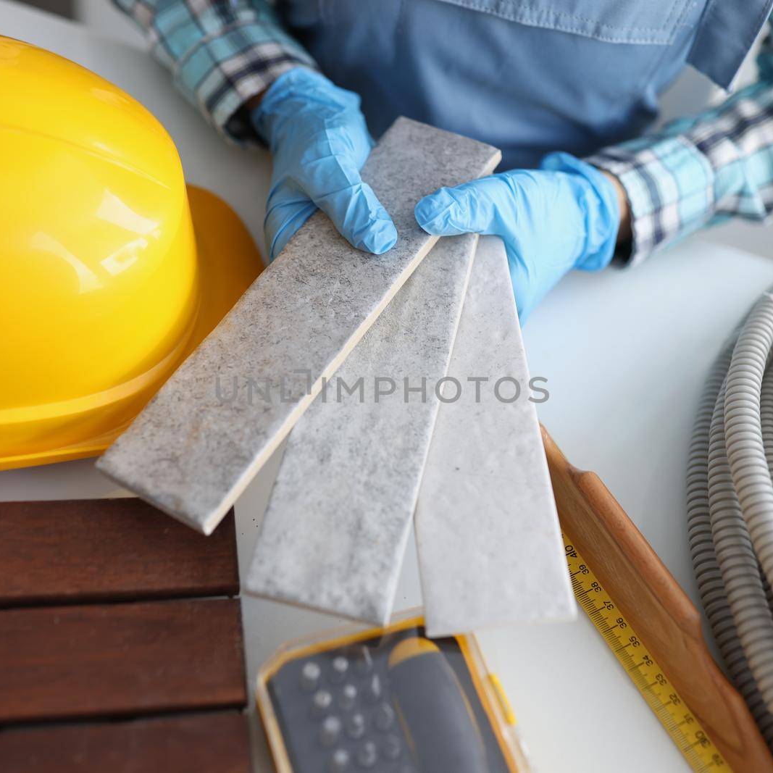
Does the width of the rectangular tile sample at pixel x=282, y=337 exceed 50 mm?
yes

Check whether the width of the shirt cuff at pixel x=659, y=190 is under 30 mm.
no

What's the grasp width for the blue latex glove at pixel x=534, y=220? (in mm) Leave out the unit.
110

